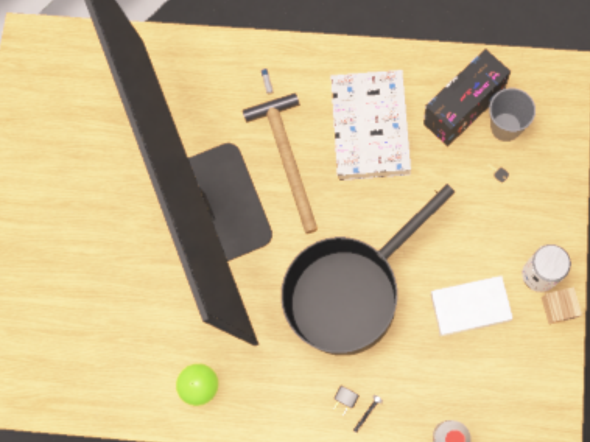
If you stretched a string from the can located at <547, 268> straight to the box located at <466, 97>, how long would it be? 0.35m
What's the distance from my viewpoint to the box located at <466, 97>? 1.43m
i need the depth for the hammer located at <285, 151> 1.53m
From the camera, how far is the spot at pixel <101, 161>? 1.60m
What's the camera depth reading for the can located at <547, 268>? 1.32m
